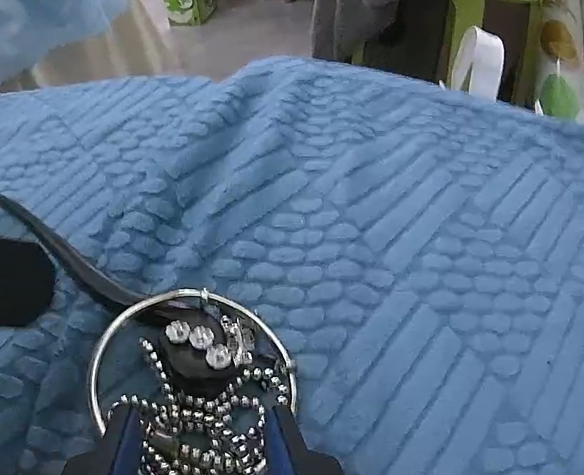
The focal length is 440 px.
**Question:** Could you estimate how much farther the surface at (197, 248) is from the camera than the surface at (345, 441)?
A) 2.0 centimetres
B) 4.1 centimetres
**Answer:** B)

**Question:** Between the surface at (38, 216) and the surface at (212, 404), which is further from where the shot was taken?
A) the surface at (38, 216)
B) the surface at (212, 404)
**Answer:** A)

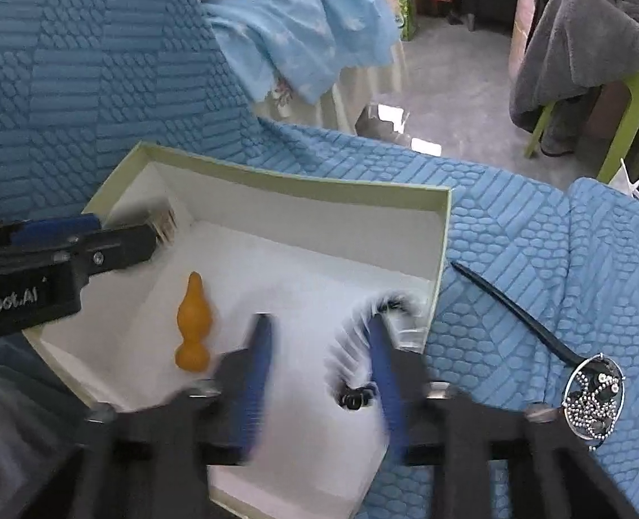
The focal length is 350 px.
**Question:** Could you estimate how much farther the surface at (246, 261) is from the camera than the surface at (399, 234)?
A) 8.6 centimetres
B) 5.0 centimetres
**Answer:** A)

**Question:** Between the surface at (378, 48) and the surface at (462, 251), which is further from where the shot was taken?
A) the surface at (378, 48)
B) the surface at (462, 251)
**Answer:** A)

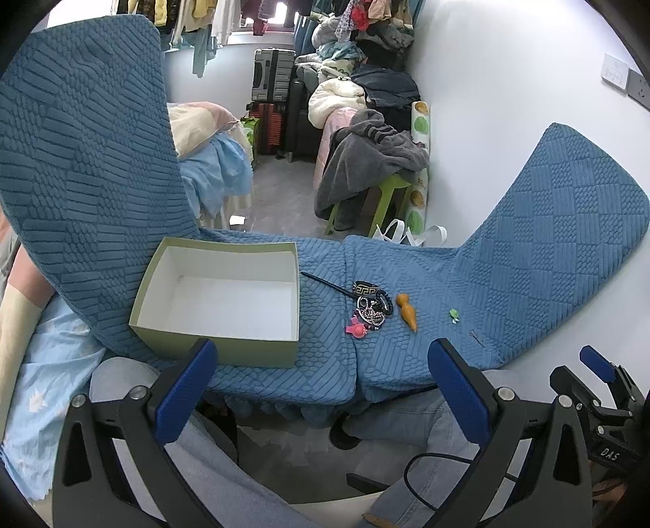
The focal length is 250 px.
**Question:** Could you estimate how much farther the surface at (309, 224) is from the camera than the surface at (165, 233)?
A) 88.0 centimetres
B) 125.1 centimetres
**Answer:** A)

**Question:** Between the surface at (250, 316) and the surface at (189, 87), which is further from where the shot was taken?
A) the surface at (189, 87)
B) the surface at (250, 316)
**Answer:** A)

